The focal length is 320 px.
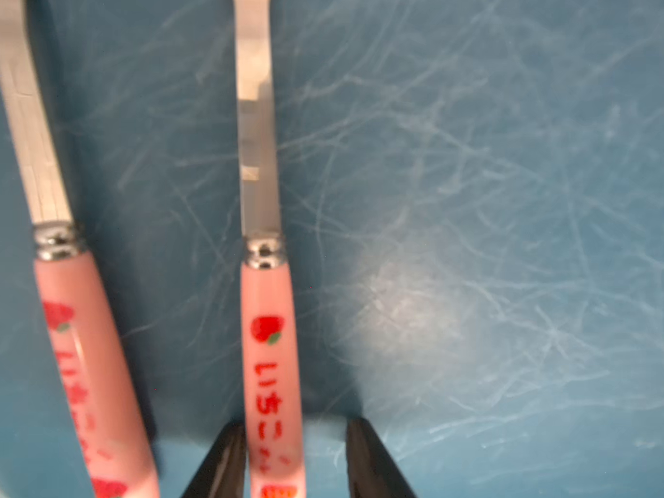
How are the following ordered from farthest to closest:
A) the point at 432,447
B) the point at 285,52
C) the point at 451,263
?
the point at 432,447 → the point at 451,263 → the point at 285,52

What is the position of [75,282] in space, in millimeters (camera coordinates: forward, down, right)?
(64, 7, -55)

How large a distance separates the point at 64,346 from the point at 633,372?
15.4cm

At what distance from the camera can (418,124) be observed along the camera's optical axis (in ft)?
0.231

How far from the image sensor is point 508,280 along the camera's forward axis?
0.088 meters

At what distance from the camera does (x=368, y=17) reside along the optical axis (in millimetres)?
61

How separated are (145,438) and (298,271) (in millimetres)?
63

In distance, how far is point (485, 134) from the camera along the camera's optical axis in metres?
0.073

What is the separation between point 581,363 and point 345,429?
0.072 m

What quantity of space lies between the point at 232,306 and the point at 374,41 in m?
0.063

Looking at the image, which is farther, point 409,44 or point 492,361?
point 492,361

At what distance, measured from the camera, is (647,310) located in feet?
0.322

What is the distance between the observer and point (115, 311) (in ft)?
0.251

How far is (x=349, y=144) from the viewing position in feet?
0.229

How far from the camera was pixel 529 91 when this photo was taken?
0.071 metres

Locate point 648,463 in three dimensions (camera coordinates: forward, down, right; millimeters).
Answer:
(125, 69, 109)

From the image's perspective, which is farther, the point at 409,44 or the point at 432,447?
the point at 432,447

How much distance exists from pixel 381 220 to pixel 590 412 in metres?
0.095

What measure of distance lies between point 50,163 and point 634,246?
135 millimetres

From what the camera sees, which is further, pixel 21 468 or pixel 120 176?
pixel 21 468

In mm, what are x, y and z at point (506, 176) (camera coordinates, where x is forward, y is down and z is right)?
(78, -15, 39)

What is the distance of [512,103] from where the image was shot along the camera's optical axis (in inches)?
2.81

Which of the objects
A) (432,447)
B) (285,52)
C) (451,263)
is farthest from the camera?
(432,447)
